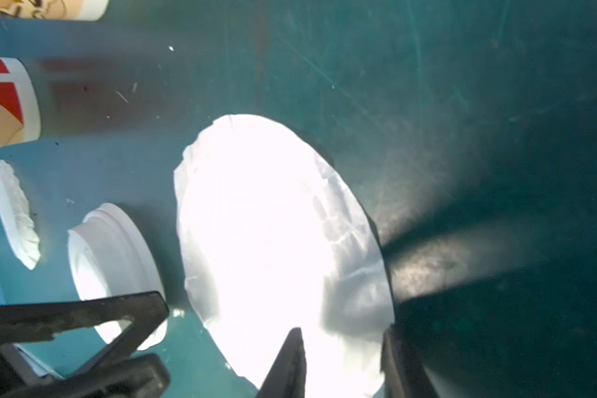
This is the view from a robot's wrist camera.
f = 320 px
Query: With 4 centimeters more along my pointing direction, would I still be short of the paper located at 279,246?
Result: no
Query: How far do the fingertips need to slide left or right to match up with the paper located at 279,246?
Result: left: 2.2 centimeters
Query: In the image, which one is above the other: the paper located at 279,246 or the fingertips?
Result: the paper located at 279,246
